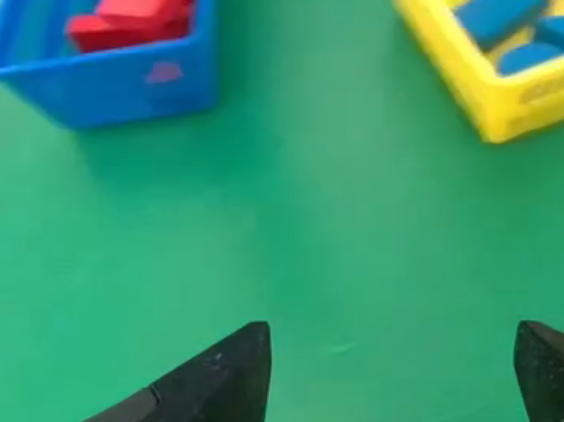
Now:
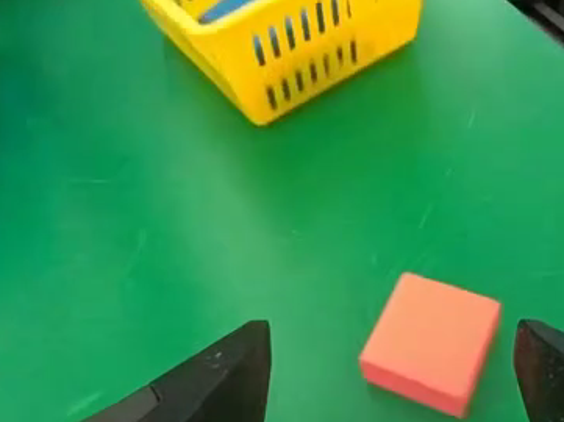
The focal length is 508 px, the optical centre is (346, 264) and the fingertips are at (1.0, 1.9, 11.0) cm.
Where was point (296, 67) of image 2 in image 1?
[543, 107]
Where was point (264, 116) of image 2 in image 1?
[499, 137]
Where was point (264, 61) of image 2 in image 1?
[523, 102]
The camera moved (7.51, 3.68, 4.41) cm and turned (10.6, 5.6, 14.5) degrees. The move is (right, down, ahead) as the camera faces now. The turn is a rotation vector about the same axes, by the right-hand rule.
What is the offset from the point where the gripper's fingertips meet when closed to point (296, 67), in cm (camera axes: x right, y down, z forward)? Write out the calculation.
Match in image 1: (543, 107)
Lens distortion: small
Corrected for the turn = (543, 107) rotated by (-10.6, -5.6, -14.5) degrees = (450, 173)
Parallax in x = 450 - 296 = 154 px
Pixels from centre = 450 - 346 = 104 px
Depth = (focal length * move right - pixels from centre * move ahead) / parallax = (508 * 7.51 - 104 * 4.41) / 154 = (3815.08 - 458.64) / 154 = 3356.44 / 154 = 21.8 cm
Right of the camera = (x - centre x) * depth / focal length = (296 - 346) * 21.8 / 508 = -2.1 cm
Down from the camera = (y - centre y) * depth / focal length = (67 - 264) * 21.8 / 508 = -8.5 cm
Offset = (right, down, depth) - fingertips = (-2.1, -8.5, 21.8) - (1.0, 1.9, 11.0) = (-3.1, -10.4, 10.8) cm
Between the fingers? no
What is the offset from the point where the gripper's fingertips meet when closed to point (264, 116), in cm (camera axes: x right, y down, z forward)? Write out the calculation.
Match in image 1: (499, 137)
Lens distortion: small
Corrected for the turn = (499, 137) rotated by (-10.6, -5.6, -14.5) degrees = (420, 208)
Parallax in x = 420 - 264 = 156 px
Pixels from centre = 420 - 346 = 74 px
Depth = (focal length * move right - pixels from centre * move ahead) / parallax = (508 * 7.51 - 74 * 4.41) / 156 = (3815.08 - 326.34) / 156 = 3488.74 / 156 = 22.4 cm
Right of the camera = (x - centre x) * depth / focal length = (264 - 346) * 22.4 / 508 = -3.6 cm
Down from the camera = (y - centre y) * depth / focal length = (116 - 264) * 22.4 / 508 = -6.5 cm
Offset = (right, down, depth) - fingertips = (-3.6, -6.5, 22.4) - (1.0, 1.9, 11.0) = (-4.6, -8.4, 11.4) cm
Between the fingers? no
